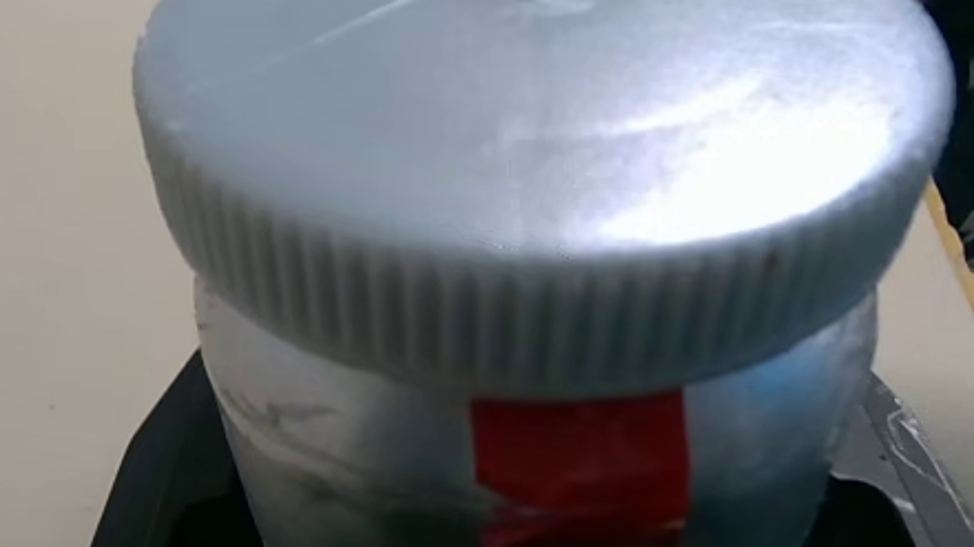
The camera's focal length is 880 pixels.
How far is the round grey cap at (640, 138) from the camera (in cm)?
6.0
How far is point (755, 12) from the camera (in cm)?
6.8
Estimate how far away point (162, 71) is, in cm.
6.4
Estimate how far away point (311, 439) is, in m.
0.065
